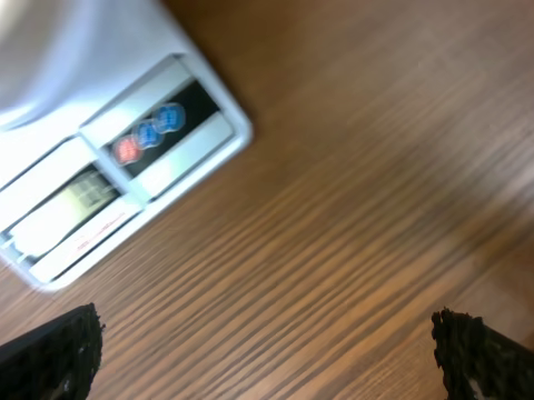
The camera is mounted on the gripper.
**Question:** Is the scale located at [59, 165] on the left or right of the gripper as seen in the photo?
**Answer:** left

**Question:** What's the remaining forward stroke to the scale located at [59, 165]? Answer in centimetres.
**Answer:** 11.0 centimetres

